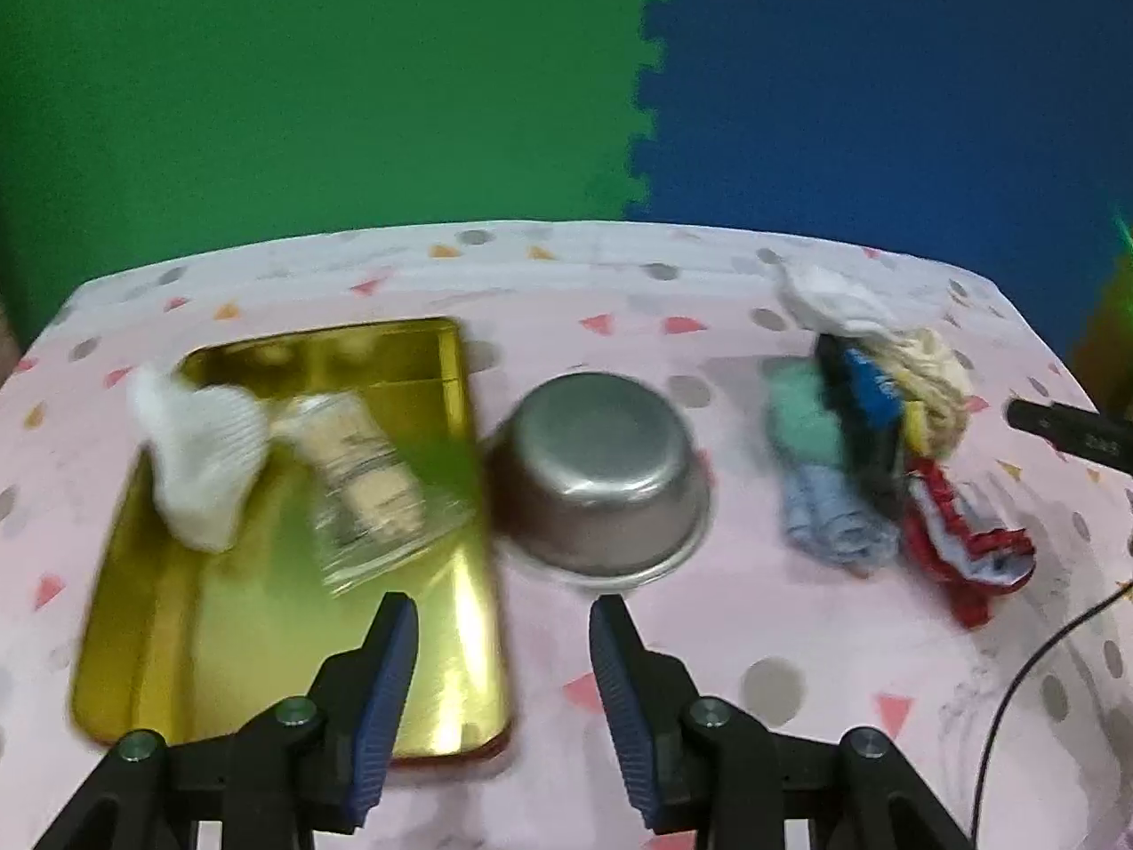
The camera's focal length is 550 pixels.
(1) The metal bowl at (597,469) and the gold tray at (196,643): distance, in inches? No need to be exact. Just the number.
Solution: 8
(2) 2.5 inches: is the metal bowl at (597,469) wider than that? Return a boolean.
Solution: True
